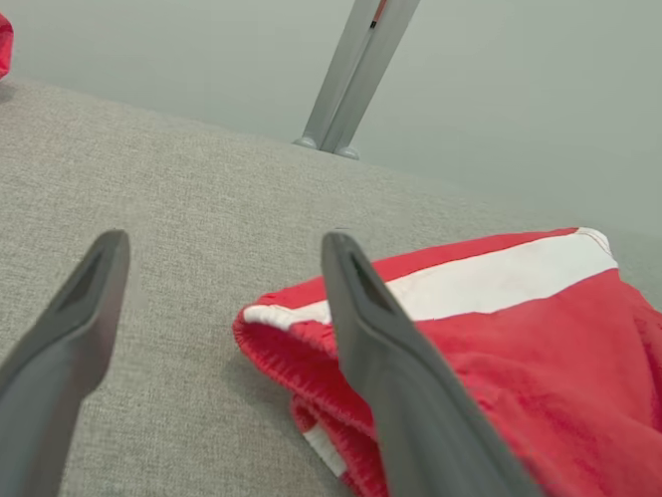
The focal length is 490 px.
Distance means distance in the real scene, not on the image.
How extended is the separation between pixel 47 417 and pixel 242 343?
13.1 centimetres

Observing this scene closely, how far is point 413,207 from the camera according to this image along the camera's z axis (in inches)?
15.46

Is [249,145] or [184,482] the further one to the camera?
[249,145]

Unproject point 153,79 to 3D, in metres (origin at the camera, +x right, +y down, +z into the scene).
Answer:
(-0.242, -0.238, 0.634)

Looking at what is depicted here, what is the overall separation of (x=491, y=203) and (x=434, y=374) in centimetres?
40.6

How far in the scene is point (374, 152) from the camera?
0.771 m

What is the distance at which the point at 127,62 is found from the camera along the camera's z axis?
2.008 ft

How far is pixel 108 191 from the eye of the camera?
26.4 centimetres

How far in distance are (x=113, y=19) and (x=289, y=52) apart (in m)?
0.237

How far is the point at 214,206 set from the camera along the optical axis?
11.47 inches

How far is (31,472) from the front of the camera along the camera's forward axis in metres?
0.056

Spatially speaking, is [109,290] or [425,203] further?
[425,203]

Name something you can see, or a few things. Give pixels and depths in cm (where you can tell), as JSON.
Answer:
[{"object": "garment", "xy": [569, 376]}, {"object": "grey metal post", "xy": [362, 31], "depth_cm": 64.9}]

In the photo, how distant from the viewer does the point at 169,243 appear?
0.252m

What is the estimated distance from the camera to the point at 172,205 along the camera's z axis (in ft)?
0.908

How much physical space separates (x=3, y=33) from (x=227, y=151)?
183 mm

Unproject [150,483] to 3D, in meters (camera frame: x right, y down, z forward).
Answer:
(-0.062, 0.083, 0.164)
